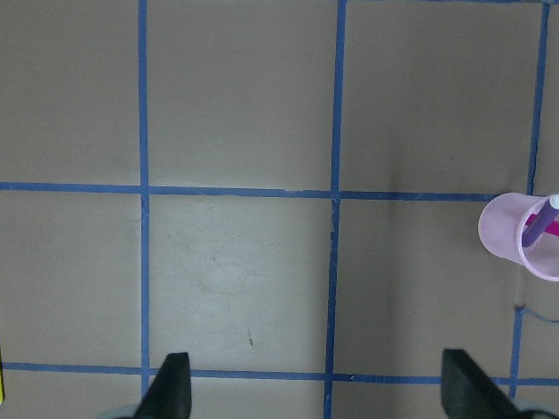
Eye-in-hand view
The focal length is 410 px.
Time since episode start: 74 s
(1) Between the spot at pixel <370, 249> and the cup at pixel <516, 236>, how far is it? (Unit: centimetres)
Solution: 16.5 cm
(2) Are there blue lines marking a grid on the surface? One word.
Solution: Yes
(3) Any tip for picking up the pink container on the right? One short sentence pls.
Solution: Grip it gently by the outer wall and keep it level so the item inside doesn't slide out.
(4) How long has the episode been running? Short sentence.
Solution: The episode has been running for 74 s.
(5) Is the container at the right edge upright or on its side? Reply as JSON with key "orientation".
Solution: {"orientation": "on its side"}
